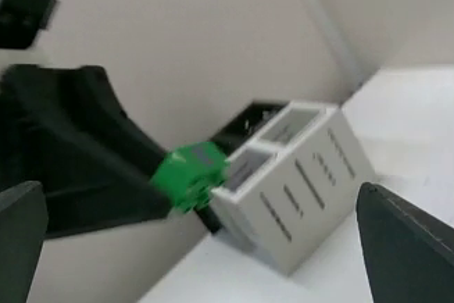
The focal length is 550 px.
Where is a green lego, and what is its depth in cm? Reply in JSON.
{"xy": [190, 171], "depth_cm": 27.6}
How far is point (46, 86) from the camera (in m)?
0.323
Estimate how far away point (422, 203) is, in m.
0.658
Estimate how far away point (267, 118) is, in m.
0.790
